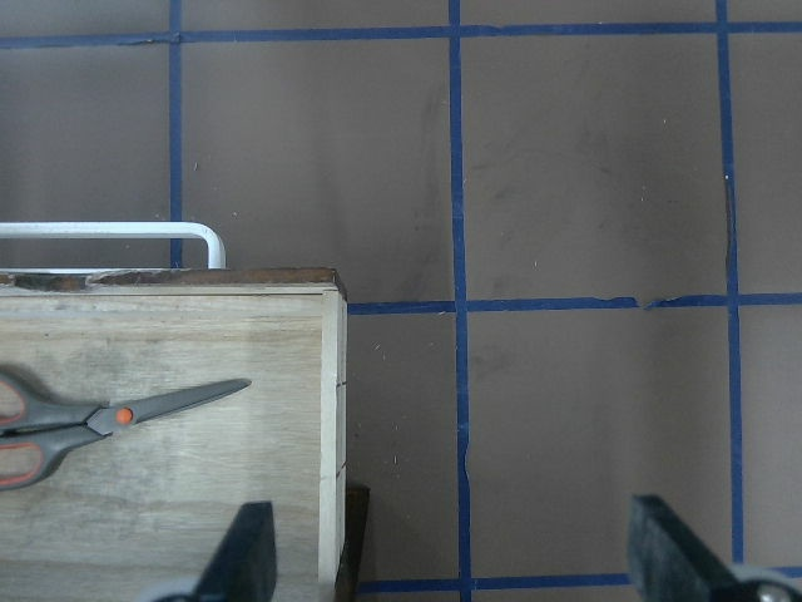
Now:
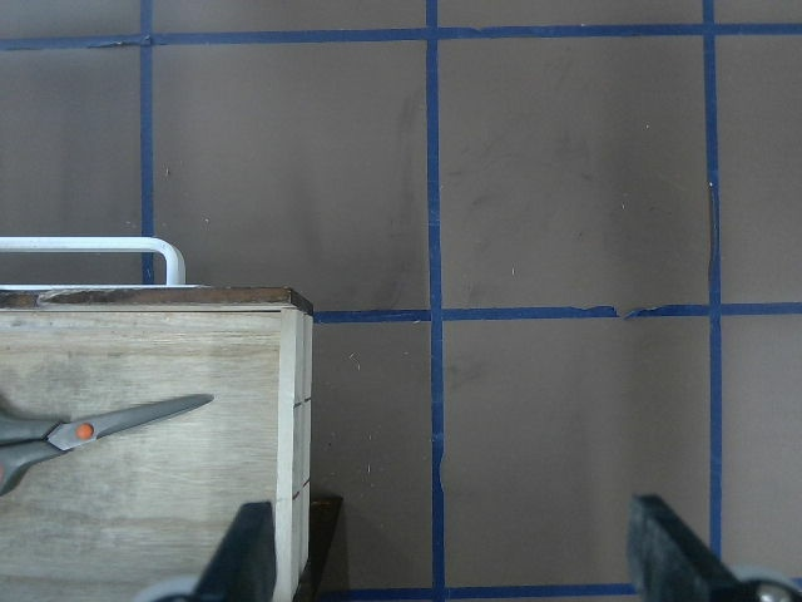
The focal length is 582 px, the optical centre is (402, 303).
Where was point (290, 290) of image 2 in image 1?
[333, 270]
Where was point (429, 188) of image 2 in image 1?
[453, 182]
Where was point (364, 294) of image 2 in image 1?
[389, 285]
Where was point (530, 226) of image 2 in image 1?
[552, 218]
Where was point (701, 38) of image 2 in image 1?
[714, 36]
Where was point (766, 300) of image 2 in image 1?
[782, 290]
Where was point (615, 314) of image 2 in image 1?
[636, 304]
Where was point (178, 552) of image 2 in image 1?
[217, 535]
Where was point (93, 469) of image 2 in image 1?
[132, 454]
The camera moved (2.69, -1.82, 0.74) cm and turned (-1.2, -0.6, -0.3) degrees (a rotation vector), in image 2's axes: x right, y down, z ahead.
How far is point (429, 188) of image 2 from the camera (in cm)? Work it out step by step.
In image 1: (453, 182)
Lens distortion: small
Without the rotation = (453, 182) rotated by (1.2, 0.6, 0.3) degrees = (460, 169)
Shift in x = 460 − 429 = 31 px
Pixels from centre = 460 − 402 = 58 px
Depth = (focal length × move right − pixels from centre × move ahead) ÷ shift = (582 × 2.69 − 58 × 0.74) ÷ 31 = (1565.58 − 42.92) ÷ 31 = 1522.66 ÷ 31 = 49.1 cm
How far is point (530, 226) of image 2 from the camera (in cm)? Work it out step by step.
In image 1: (552, 218)
Lens distortion: small
Without the rotation = (552, 218) rotated by (1.2, 0.6, 0.3) degrees = (559, 206)
Shift in x = 559 − 530 = 29 px
Pixels from centre = 559 − 402 = 157 px
Depth = (focal length × move right − pixels from centre × move ahead) ÷ shift = (582 × 2.69 − 157 × 0.74) ÷ 29 = (1565.58 − 116.18) ÷ 29 = 1449.4 ÷ 29 = 50.0 cm
